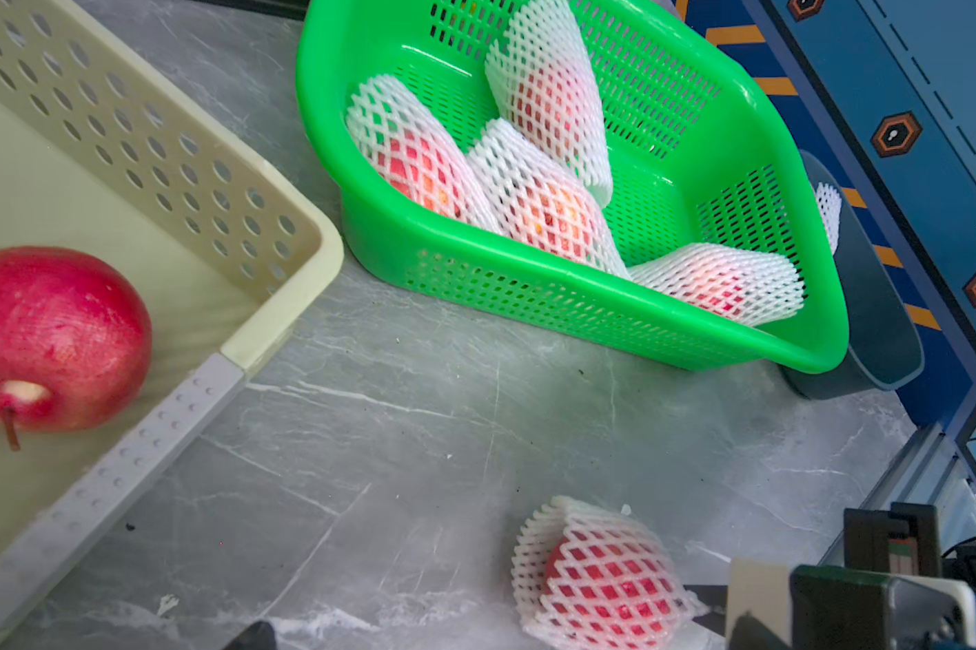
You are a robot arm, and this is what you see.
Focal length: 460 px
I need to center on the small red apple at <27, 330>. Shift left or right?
From what I can see, left.

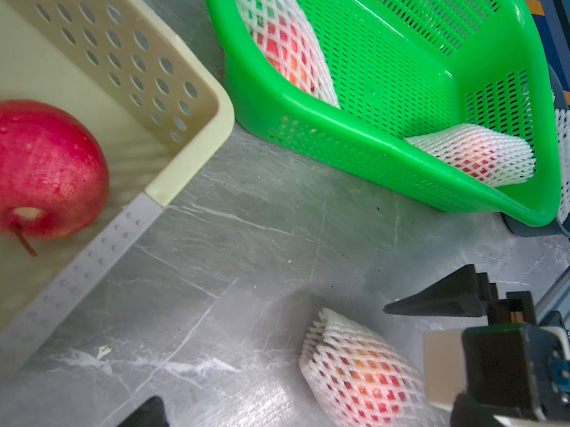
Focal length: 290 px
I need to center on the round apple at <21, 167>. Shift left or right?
From what I can see, left.

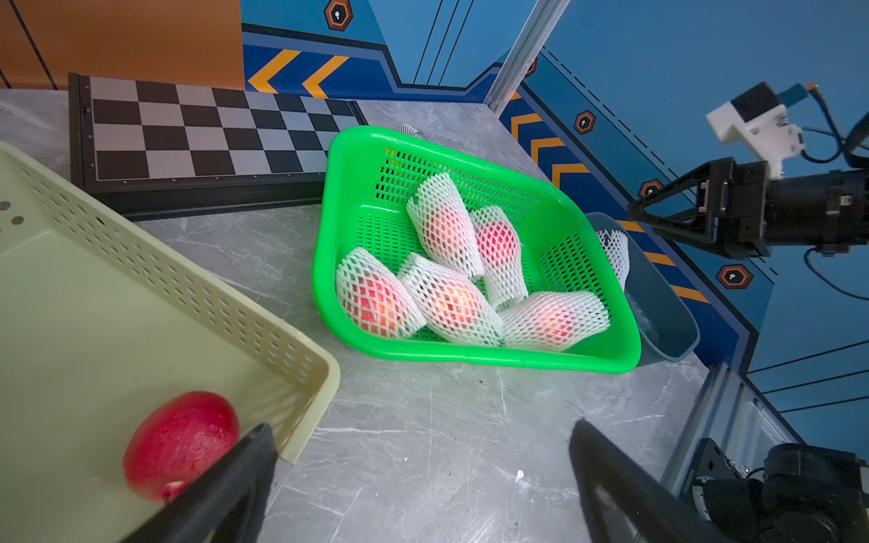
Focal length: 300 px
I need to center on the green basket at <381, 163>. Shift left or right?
From what I can see, left.

